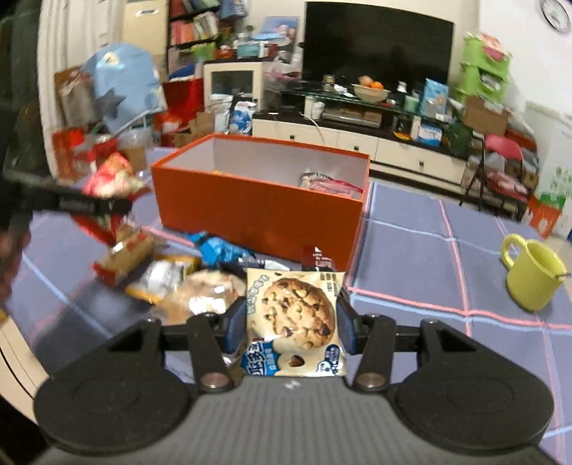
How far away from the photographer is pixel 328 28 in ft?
4.513

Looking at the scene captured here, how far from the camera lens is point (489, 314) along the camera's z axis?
0.878ft

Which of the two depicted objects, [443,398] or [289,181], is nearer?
[443,398]

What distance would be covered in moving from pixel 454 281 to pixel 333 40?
1.768 metres

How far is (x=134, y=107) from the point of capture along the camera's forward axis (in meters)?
1.130

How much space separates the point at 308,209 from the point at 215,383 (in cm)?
24.2

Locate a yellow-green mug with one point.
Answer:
(533, 274)

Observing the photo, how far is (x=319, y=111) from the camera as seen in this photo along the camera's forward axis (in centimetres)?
151.7

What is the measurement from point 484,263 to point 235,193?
392 mm

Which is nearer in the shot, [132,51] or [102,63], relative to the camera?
[102,63]

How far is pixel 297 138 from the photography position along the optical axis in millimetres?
1586

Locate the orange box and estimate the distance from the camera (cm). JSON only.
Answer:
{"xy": [257, 215], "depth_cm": 30.8}

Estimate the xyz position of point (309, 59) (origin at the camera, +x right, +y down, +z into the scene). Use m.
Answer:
(0.099, -1.238, 1.557)

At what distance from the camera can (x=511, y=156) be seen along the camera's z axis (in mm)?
1076

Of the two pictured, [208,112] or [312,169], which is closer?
[312,169]

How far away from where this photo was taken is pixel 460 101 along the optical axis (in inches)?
54.96

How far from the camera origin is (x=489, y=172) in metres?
1.103

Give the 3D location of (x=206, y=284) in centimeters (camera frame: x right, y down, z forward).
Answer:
(-8.3, 4.3, 23.7)

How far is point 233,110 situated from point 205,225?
5.290 feet

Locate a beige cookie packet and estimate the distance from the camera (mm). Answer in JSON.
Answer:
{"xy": [295, 318], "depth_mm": 118}
